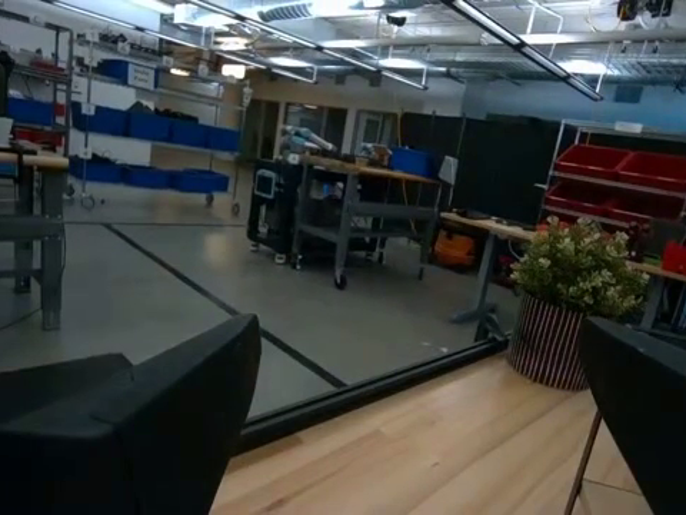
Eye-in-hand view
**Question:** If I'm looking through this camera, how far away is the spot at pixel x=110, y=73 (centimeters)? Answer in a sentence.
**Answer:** The spot at pixel x=110, y=73 has a depth from the camera of 511.1 cm.

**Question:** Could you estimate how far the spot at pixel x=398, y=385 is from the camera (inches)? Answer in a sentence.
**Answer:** Seen from the camera, the spot at pixel x=398, y=385 lies at a depth of 21.9 in.

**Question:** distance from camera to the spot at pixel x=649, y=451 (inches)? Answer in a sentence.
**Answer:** Relative to the camera, the spot at pixel x=649, y=451 sits at a depth of 3.1 in.

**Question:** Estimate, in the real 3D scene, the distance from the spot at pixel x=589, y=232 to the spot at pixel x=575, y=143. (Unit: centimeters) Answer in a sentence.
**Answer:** Measured point to point, the spot at pixel x=589, y=232 and the spot at pixel x=575, y=143 are 401.5 cm apart.

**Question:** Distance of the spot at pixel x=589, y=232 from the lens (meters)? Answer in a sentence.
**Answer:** Relative to the camera, the spot at pixel x=589, y=232 sits at a depth of 0.611 m.

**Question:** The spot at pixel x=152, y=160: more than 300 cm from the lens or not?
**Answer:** yep

